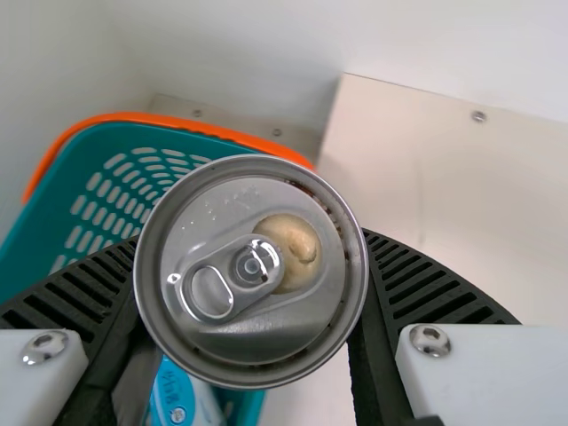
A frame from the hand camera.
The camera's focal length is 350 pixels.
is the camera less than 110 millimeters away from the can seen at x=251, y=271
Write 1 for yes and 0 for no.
1

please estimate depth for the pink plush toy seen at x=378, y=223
can't see any pink plush toy

